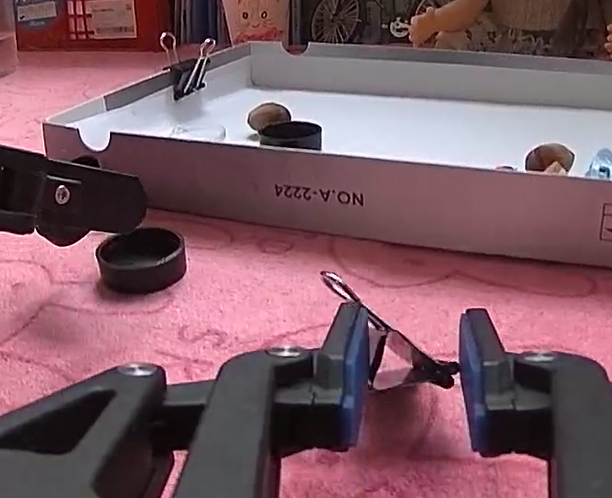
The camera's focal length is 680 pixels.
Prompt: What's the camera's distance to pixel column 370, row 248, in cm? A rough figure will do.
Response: 27 cm.

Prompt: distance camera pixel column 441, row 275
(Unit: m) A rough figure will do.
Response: 0.25 m.

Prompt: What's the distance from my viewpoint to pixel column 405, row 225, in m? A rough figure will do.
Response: 0.26 m.

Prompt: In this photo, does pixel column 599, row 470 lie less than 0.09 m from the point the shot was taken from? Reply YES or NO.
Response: YES.

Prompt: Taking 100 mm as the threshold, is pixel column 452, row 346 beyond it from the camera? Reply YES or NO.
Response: YES.

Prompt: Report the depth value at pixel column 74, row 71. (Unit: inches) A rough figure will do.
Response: 25 in.

